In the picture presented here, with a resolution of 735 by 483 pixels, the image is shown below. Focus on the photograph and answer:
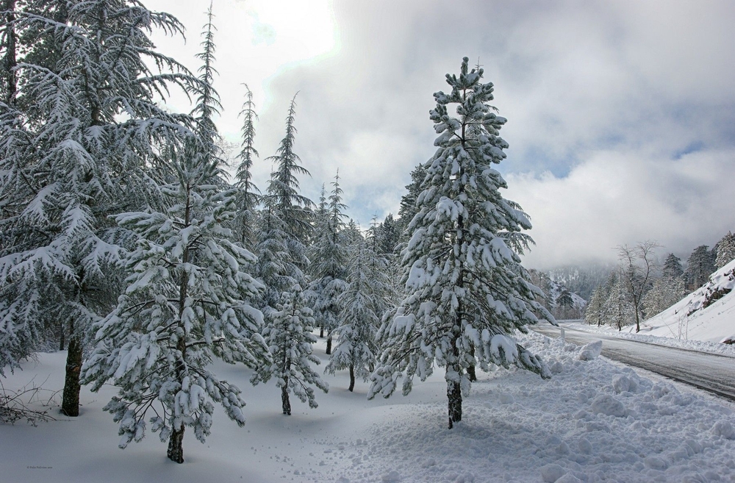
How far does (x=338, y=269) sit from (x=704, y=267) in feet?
306

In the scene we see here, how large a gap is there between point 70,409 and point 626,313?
234ft

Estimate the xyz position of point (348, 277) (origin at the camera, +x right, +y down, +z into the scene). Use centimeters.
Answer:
(-108, 207, 1911)

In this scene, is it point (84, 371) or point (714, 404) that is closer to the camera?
point (84, 371)

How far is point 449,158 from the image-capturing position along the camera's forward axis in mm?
8898

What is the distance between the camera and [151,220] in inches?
258

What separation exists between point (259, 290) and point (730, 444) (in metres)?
10.2

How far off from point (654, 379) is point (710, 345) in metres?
14.6

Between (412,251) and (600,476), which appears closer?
(600,476)

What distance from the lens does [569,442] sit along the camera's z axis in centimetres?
725

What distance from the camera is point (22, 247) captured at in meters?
8.00

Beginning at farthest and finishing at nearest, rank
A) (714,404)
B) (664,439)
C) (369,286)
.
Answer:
1. (369,286)
2. (714,404)
3. (664,439)

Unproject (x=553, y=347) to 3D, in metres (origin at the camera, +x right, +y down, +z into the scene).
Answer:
(9.98, 5.69, 17.86)

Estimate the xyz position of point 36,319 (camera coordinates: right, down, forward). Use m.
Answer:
(-7.34, 1.73, 7.37)

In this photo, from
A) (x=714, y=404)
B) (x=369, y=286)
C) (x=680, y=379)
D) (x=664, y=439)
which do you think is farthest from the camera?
(x=369, y=286)

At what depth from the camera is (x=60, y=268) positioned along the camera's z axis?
23.6ft

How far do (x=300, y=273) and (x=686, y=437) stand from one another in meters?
17.0

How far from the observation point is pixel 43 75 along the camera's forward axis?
7930 mm

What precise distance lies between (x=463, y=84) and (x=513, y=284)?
221 inches

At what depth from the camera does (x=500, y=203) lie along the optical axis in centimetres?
880

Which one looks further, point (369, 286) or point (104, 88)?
point (369, 286)

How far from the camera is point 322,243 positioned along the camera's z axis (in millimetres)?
23047

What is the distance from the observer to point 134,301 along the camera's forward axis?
7367 mm
